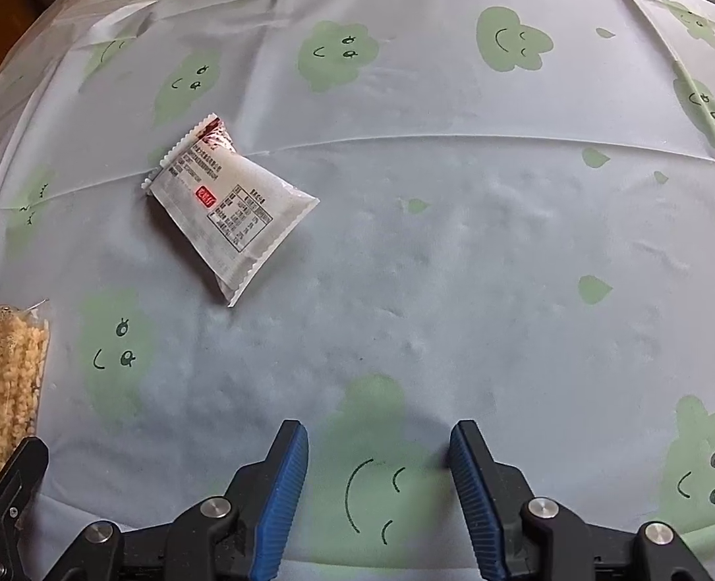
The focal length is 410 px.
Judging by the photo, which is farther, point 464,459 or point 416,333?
point 416,333

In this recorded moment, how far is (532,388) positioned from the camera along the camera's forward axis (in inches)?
4.83

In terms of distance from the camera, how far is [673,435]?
10.5cm

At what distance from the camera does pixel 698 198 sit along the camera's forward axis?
0.445 ft

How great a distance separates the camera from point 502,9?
0.647 ft

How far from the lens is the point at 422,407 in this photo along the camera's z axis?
0.415 feet

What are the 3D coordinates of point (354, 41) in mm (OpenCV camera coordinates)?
(-3, -143, 201)

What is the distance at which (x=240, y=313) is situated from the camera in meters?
0.150

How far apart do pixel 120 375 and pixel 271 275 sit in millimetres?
79

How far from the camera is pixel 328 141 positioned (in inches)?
6.88

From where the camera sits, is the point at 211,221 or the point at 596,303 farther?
the point at 211,221

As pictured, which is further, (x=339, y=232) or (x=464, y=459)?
(x=339, y=232)

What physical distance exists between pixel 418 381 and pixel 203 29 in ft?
0.915

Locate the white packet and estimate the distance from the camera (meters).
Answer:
(229, 199), 0.157 meters

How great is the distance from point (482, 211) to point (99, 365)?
0.175 m

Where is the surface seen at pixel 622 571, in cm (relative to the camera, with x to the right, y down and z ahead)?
(5.3, 5.6, 5.3)

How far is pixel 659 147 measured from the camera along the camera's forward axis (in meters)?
0.148

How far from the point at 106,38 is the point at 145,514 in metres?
0.377
